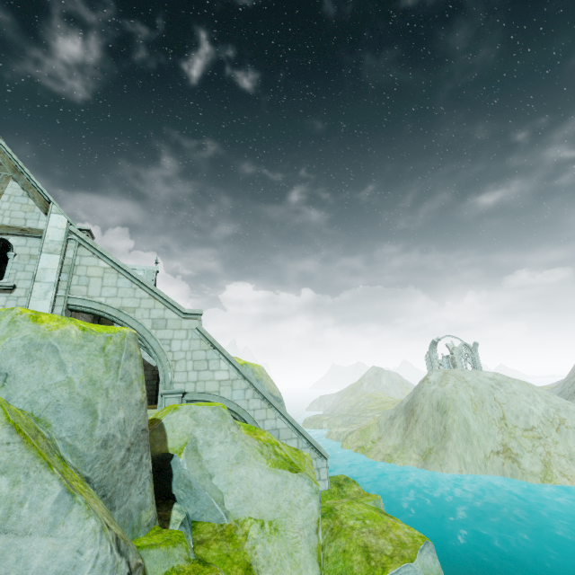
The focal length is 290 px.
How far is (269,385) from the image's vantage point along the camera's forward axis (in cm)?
1546

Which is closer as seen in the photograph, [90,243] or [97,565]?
[97,565]

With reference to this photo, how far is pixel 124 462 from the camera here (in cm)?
461

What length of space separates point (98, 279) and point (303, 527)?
1010 cm

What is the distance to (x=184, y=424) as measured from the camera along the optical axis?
315 inches

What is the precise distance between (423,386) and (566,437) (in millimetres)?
11550

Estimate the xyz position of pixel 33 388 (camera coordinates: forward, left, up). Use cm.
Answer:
(405, 358, -143)

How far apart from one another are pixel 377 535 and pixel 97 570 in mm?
6905

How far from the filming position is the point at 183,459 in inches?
282

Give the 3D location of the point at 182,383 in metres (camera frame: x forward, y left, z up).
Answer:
(10.30, 3.75, -3.43)

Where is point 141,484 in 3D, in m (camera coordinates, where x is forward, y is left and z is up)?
(4.96, 2.52, -3.40)

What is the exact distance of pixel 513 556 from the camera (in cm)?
1855

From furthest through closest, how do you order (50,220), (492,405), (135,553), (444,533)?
(492,405)
(444,533)
(50,220)
(135,553)

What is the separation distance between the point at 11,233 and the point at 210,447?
993 cm

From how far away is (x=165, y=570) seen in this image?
4.18 m

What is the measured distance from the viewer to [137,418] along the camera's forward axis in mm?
5035

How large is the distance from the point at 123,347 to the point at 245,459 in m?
4.89

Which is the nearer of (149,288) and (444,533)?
(149,288)

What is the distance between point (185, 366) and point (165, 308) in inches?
90.1

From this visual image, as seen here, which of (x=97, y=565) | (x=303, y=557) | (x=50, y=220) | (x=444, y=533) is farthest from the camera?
(x=444, y=533)

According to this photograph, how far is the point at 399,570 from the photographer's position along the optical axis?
21.0 ft

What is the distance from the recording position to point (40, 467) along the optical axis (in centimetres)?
304

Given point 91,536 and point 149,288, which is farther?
point 149,288
